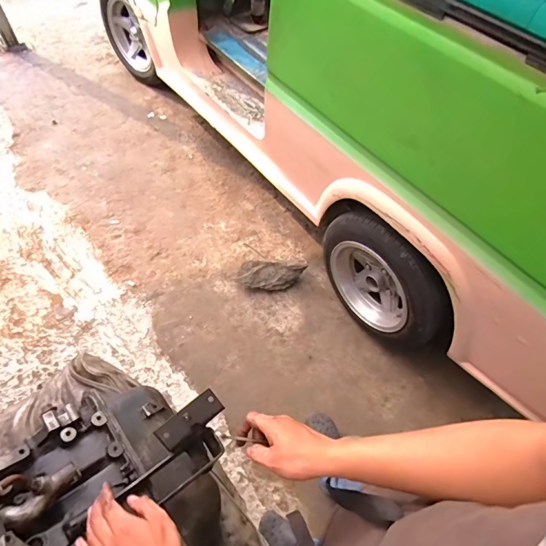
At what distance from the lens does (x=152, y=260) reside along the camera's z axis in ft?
5.30

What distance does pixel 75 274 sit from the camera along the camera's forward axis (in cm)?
158.4

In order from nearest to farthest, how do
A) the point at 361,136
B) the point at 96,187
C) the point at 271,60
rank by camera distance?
the point at 361,136, the point at 271,60, the point at 96,187

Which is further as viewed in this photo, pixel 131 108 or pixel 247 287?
pixel 131 108

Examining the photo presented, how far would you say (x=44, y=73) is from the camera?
7.014 ft

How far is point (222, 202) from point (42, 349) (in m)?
0.94

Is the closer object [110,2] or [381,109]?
[381,109]

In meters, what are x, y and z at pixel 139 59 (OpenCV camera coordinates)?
(-0.718, -1.150, 2.098)

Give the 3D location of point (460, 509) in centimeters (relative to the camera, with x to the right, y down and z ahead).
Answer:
(17.0, 21.4, 35.2)

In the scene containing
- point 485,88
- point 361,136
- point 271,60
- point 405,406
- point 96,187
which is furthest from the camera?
point 96,187

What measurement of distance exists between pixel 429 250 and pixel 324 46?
2.033 ft

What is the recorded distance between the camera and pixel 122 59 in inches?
86.11

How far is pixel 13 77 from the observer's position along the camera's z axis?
210.4 cm

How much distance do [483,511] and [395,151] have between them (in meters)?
0.86

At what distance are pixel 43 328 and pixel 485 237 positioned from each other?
151.2 centimetres

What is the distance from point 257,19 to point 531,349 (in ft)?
5.55

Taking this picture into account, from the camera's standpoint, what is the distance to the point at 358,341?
1499 millimetres

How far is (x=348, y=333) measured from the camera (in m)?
1.51

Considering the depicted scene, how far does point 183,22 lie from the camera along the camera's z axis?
5.371ft

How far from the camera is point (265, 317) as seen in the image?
153.4 cm

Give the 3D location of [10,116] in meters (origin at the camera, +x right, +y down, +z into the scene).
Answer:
(-1.336, -0.797, 1.982)

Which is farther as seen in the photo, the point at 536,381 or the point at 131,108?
the point at 131,108

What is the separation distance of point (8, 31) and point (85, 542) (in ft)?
8.58
